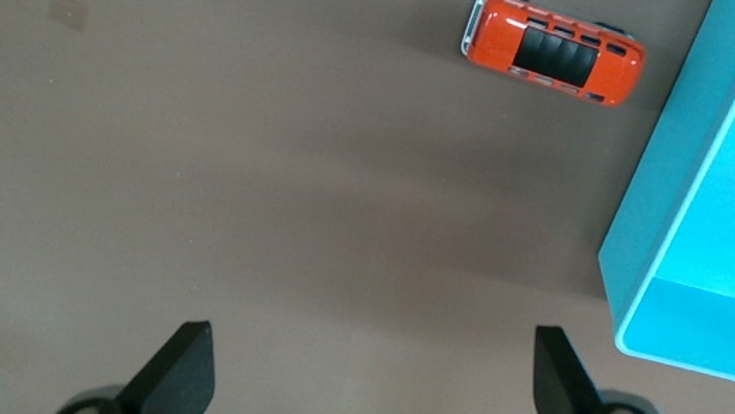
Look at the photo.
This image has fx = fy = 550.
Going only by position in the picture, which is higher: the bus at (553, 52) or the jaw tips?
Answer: the bus at (553, 52)
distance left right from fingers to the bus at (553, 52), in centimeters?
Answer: right: 10cm
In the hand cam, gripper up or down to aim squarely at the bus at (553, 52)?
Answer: up
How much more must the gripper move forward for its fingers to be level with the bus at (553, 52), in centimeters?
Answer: around 20cm
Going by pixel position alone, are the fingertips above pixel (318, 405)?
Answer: yes
